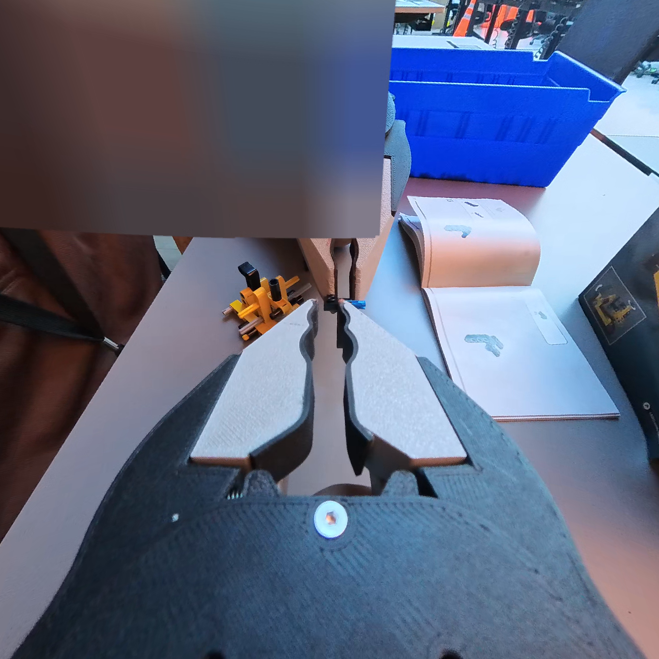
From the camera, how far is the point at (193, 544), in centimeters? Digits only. 4.6
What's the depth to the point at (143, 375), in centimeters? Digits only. 19.7
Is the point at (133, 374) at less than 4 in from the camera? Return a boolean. false
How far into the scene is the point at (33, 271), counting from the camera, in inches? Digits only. 7.8
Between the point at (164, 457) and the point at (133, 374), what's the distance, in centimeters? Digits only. 16.8
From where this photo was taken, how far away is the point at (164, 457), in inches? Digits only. 2.5
